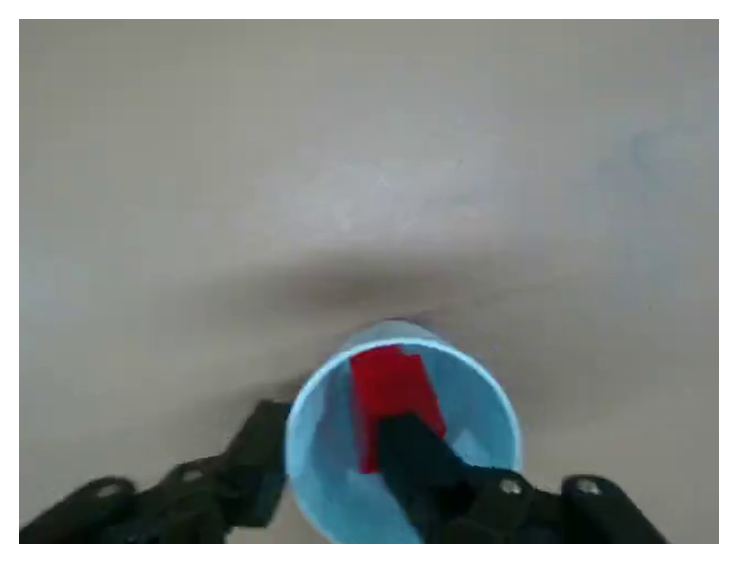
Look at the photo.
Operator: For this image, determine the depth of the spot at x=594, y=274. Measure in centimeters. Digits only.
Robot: 21
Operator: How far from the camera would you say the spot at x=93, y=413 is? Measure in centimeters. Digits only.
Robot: 22
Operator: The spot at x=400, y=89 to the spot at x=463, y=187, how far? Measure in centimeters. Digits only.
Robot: 6
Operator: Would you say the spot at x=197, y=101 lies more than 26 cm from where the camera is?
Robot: No
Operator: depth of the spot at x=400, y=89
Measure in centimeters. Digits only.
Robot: 20
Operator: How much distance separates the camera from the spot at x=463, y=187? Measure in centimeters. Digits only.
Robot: 21
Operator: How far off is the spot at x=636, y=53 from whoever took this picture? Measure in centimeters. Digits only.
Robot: 20
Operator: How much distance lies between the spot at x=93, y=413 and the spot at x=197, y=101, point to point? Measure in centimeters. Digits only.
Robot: 17
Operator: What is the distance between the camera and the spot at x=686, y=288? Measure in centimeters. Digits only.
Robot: 21
